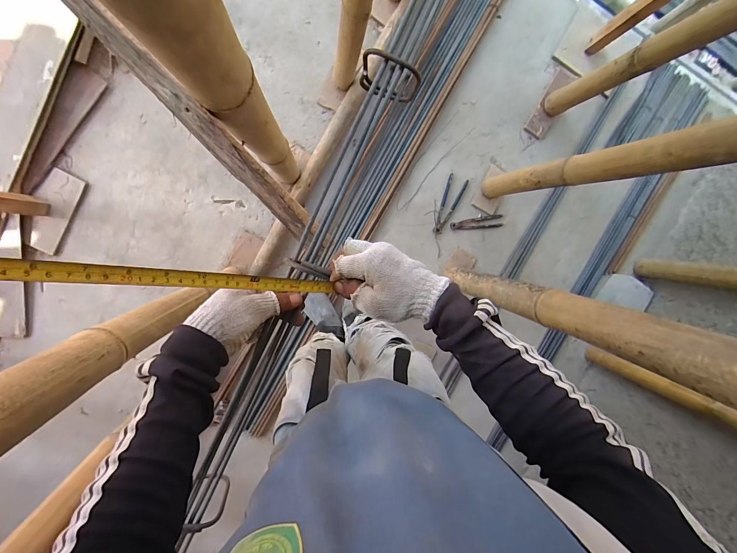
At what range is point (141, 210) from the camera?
125.0 centimetres

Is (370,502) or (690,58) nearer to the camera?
(370,502)

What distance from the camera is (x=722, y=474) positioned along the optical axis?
950 millimetres

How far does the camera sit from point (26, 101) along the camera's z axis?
1105mm

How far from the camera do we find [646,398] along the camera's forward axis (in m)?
1.201

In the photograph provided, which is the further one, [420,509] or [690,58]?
[690,58]

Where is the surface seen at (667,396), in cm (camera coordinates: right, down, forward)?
(101.9, 40.9, 110.6)

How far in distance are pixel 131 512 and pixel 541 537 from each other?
313 mm

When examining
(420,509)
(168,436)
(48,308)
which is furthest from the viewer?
(48,308)

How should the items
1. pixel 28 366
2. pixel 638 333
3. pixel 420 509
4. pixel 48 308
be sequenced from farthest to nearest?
pixel 48 308
pixel 638 333
pixel 28 366
pixel 420 509

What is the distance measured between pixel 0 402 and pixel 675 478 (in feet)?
5.658

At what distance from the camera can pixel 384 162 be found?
127.4cm

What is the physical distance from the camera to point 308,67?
124.7 centimetres

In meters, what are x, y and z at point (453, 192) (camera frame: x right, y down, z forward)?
(0.347, -0.342, 1.325)

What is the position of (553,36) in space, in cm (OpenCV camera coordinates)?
(70.9, -91.9, 124.7)

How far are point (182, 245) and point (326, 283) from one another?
1119mm

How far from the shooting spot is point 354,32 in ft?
2.778

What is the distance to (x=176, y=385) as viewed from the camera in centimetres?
31.2

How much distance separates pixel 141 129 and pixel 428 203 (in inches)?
43.86

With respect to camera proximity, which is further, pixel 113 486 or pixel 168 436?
pixel 168 436

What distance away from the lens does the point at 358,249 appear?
0.390m

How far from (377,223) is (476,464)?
111.3cm

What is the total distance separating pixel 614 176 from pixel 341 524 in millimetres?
888
